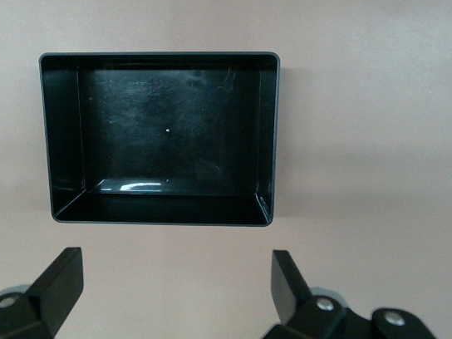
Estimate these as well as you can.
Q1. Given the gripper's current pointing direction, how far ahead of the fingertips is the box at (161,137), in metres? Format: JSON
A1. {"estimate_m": 0.384}

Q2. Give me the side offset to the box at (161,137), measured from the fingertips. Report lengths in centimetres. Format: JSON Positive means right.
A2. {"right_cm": -5.3}

